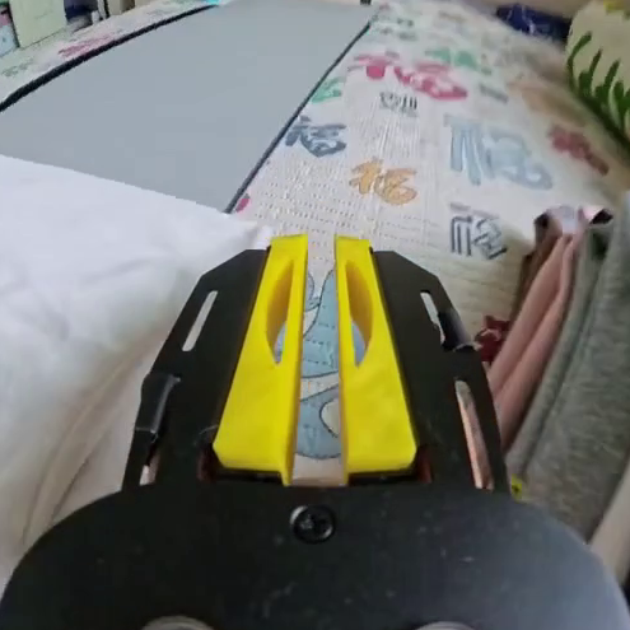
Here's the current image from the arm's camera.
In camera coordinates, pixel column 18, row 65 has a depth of 0.589 metres.
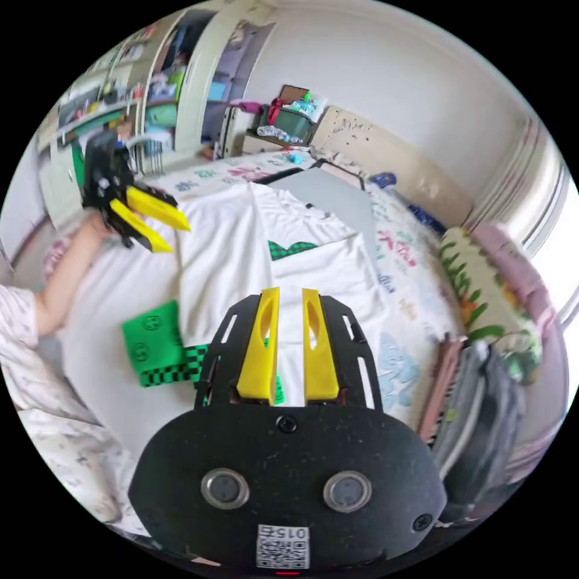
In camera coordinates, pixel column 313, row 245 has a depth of 0.461 metres.
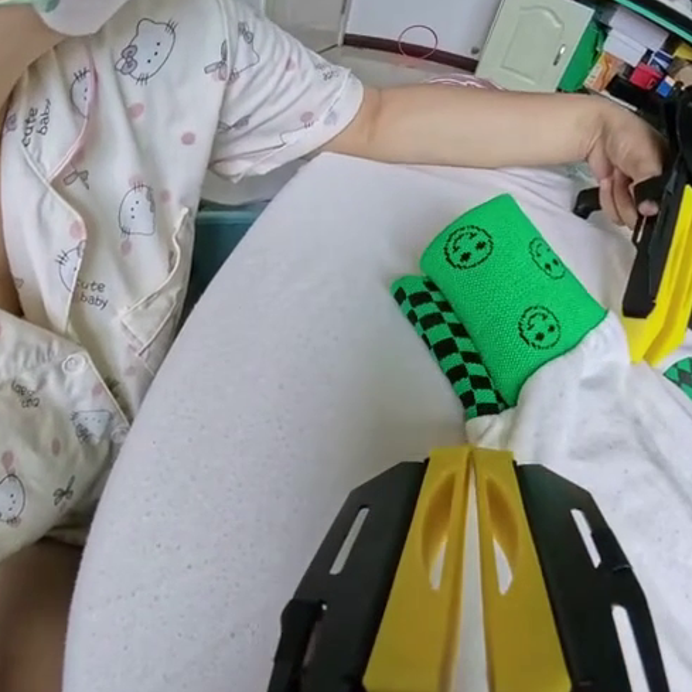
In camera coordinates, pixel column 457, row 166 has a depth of 0.383 metres.
